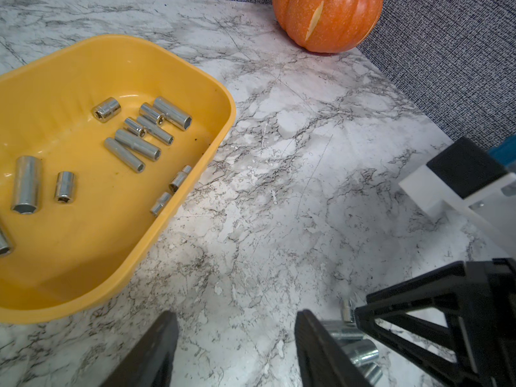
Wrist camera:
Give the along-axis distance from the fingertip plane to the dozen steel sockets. Roughly 16.0 centimetres
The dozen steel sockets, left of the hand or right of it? Left
